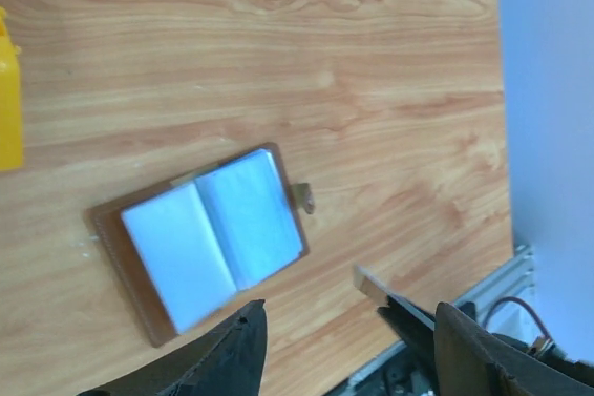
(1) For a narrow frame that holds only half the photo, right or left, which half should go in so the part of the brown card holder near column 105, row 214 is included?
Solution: Left
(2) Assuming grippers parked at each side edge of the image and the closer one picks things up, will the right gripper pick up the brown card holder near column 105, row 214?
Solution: No
